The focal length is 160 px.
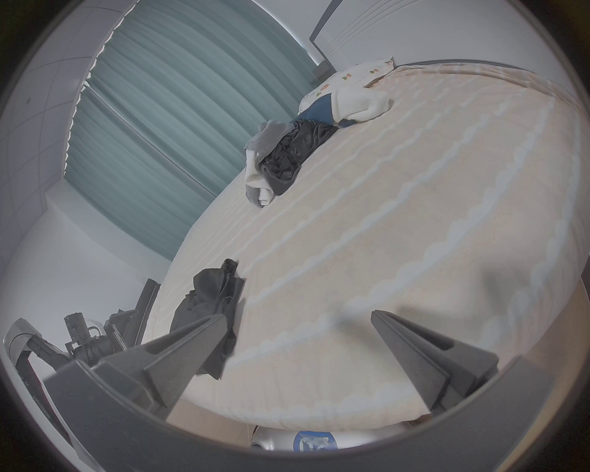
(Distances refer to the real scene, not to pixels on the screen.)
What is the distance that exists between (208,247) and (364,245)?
57.1 centimetres

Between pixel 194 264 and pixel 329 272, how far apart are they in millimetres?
616

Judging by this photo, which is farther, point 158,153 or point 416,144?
point 158,153

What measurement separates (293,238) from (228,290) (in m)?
0.15

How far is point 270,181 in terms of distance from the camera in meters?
0.38

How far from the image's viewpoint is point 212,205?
4.234 ft

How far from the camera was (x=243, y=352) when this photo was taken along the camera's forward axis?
0.18 meters

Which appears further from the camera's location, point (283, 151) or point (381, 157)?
point (283, 151)

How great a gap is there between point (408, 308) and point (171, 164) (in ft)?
6.94

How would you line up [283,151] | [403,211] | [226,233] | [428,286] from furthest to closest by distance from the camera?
[226,233] > [283,151] > [403,211] > [428,286]

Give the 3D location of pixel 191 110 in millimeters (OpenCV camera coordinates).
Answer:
(-983, -1196, 1094)

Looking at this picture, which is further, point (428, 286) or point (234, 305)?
point (234, 305)

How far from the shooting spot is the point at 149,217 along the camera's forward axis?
1720 mm

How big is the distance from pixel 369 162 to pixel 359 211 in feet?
0.34

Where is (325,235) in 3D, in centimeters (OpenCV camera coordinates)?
(4.0, -0.1, 20.7)

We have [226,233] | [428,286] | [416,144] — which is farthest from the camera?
[226,233]

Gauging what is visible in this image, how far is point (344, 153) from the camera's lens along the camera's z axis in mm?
297

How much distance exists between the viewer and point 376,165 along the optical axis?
214mm

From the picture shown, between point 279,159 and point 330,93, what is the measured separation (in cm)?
22.7

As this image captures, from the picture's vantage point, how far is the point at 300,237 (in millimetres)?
238

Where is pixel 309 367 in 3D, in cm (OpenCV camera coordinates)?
(1.4, 12.1, 12.2)

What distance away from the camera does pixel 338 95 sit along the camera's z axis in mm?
297

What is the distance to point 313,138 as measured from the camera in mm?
397
